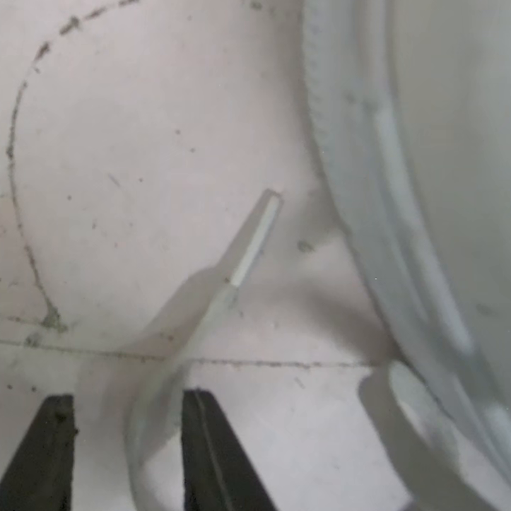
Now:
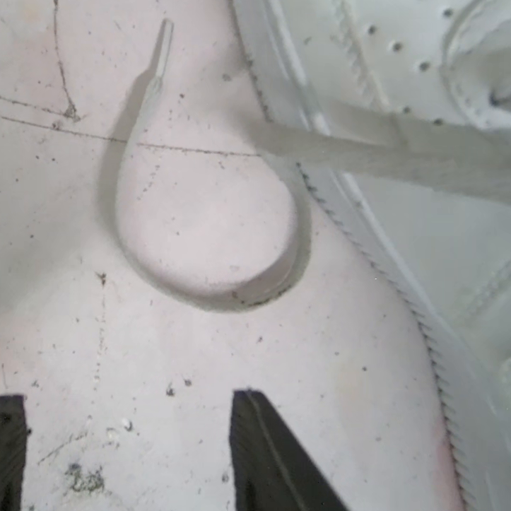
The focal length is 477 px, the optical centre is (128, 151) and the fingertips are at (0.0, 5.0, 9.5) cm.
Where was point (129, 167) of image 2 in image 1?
[155, 398]
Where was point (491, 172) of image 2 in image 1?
out of view
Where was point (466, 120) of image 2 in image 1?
out of view
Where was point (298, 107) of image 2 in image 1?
[452, 375]
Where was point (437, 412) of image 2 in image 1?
out of view
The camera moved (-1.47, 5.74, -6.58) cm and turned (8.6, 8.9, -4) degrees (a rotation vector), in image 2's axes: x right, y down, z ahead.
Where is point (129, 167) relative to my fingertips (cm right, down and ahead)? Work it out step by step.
Match in image 1: (155, 398)
Lens distortion: small
Corrected for the turn = (155, 398) rotated by (-8.6, -8.9, 4) degrees = (58, 498)
Disparity in y = 498 - 167 = 331 px
Pixels from centre = 498 - 151 = 347 px
Depth = (focal length · move down - pixels from centre · move ahead) / disparity = (477 · 5.74 - 347 · (-6.58)) / 331 = (2737.98 - (-2283.26)) / 331 = 5021.24 / 331 = 15.2 cm
Right of the camera = (x - centre x) · depth / focal length = (129 - 128) · 15.2 / 477 = 0.0 cm
Down from the camera = (y - centre y) · depth / focal length = (167 - 151) · 15.2 / 477 = 0.5 cm
Offset = (right, down, depth) - fingertips = (0.0, 0.5, 15.2) - (0.0, 5.0, 9.5) = (0.0, -4.5, 5.7) cm
Between the fingers? no
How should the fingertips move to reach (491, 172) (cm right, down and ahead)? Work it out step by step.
Match in image 1: out of view, so can't triangulate
Estimated depth ≈ 9.8 cm
Right of the camera = (x - centre x) · depth / focal length = (491 - 128) · 9.8 / 477 = 7.5 cm
Down from the camera = (y - centre y) · depth / focal length = (172 - 151) · 9.8 / 477 = 0.4 cm
Offset = (right, down, depth) - fingertips = (7.5, 0.4, 9.8) - (0.0, 5.0, 9.5) = (7.5, -4.6, 0.3) cm
Between the fingers? no
